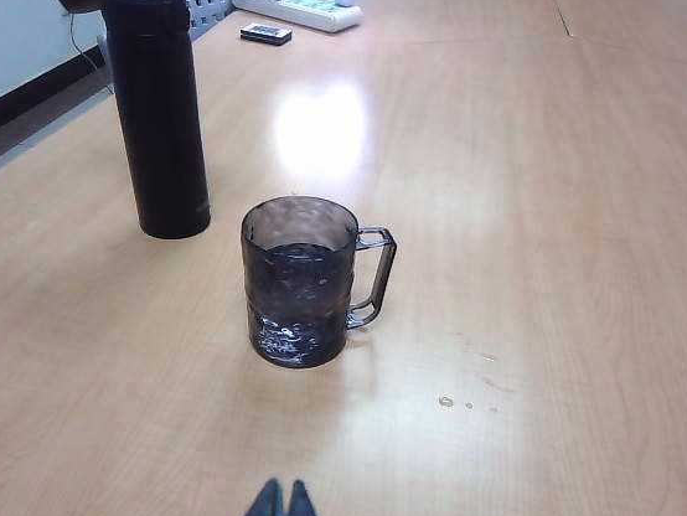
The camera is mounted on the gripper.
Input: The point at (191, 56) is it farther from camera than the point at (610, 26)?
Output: No.
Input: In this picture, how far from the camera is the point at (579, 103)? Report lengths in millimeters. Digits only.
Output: 861
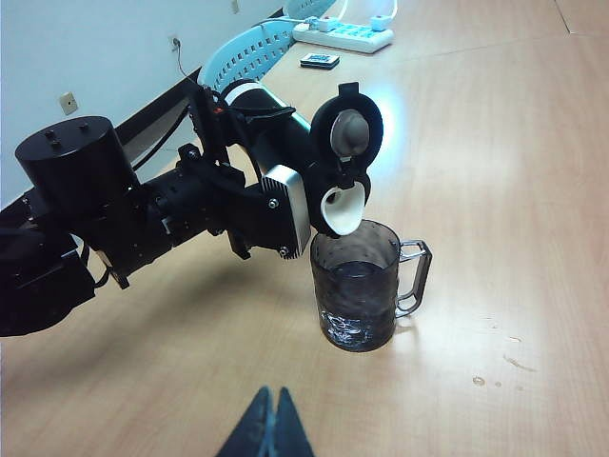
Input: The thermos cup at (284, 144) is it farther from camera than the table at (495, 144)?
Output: No.
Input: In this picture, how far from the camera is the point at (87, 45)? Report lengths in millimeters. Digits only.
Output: 2307
